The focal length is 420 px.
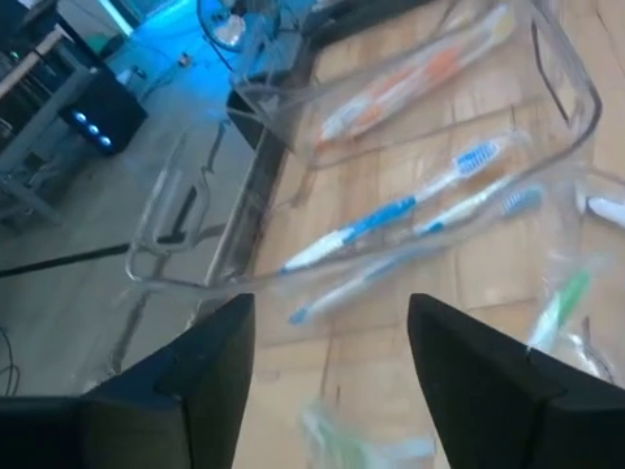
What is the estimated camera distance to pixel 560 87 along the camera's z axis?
317 mm

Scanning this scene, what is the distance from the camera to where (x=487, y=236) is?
0.269 meters

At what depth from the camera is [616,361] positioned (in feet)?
0.641

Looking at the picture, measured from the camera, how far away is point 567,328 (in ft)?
0.702

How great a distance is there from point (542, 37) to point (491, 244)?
0.710 feet

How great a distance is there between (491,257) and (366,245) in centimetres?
8.5

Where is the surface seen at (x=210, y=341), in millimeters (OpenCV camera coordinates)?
(-18, 19, 75)

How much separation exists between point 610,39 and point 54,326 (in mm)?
2614

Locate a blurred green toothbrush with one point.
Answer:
[345,451]

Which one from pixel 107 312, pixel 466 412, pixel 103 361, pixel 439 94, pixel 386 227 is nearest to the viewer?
pixel 466 412

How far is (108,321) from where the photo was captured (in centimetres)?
202.4

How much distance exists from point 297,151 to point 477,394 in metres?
0.384

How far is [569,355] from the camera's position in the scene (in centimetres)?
20.6

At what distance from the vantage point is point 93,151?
3.655 m

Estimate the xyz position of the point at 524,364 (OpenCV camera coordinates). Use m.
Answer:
(0.035, 0.021, 0.069)

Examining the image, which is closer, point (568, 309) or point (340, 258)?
point (568, 309)

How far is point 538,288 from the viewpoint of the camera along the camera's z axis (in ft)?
0.766

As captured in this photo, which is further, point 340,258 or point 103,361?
point 103,361
